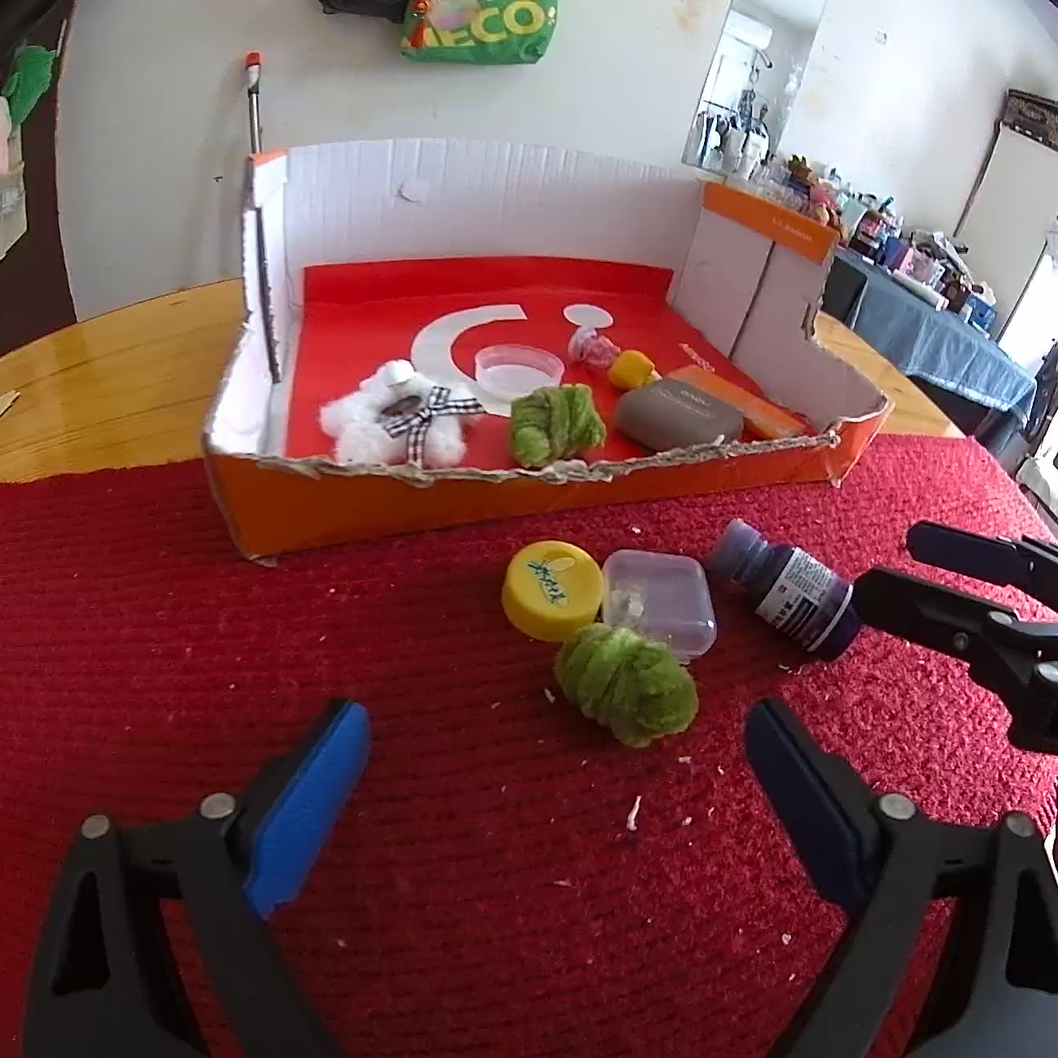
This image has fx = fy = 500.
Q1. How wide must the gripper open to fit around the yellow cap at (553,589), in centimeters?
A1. 2.8 centimeters

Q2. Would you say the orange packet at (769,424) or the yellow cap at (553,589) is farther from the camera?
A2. the orange packet

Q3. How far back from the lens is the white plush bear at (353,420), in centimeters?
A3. 16.6 centimeters

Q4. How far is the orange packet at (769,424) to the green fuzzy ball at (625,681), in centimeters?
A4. 16.5 centimeters

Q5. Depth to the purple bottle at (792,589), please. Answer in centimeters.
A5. 14.6 centimeters

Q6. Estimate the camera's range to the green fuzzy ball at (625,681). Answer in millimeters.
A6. 118 millimeters

